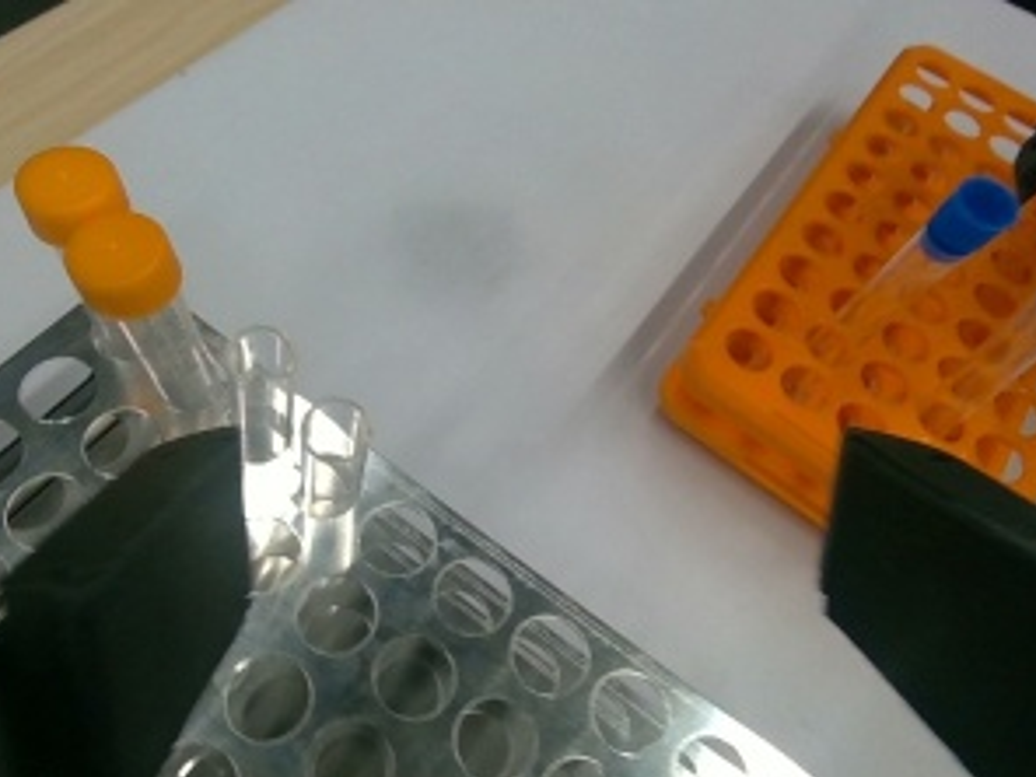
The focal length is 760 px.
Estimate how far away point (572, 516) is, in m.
0.279
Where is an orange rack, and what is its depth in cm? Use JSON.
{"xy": [764, 400], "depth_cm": 25.3}
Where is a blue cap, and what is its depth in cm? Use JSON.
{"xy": [978, 215], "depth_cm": 19.4}
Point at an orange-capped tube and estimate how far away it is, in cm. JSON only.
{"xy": [120, 260], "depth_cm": 15.2}
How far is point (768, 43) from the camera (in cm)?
41.7
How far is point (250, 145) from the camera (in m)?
0.335
